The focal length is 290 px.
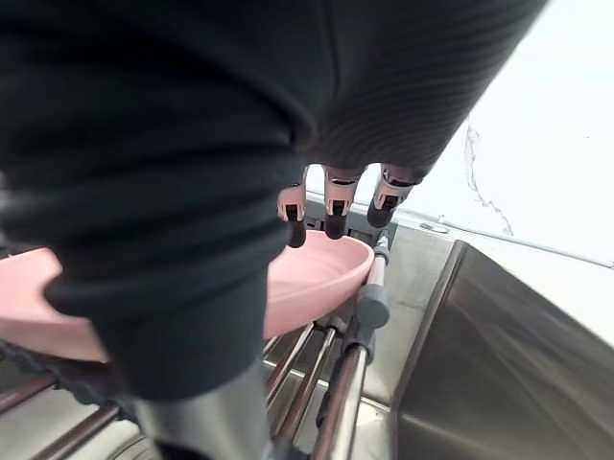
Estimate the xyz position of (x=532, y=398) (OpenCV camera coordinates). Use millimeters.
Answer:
(107, 71, 131)

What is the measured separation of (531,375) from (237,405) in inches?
5.84

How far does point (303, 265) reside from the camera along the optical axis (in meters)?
0.226

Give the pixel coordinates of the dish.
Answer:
(307, 278)

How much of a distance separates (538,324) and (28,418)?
8.98 inches

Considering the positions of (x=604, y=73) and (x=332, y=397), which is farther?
(x=604, y=73)

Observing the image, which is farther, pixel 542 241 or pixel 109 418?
pixel 542 241

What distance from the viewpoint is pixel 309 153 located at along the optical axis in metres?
0.081

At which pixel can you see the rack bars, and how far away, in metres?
(355,316), 0.110 metres

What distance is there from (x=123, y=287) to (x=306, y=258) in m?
0.190

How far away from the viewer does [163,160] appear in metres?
0.042

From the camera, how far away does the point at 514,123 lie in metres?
0.341

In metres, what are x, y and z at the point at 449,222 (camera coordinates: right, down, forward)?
(0.200, -0.026, 0.387)

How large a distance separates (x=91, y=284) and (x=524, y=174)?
440mm

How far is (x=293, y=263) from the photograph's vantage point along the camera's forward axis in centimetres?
23.1

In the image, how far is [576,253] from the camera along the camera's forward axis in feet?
1.159

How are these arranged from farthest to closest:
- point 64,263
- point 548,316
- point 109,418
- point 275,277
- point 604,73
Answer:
point 604,73, point 275,277, point 548,316, point 109,418, point 64,263

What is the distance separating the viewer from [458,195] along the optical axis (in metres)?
0.377

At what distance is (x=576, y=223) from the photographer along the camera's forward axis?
34.7cm
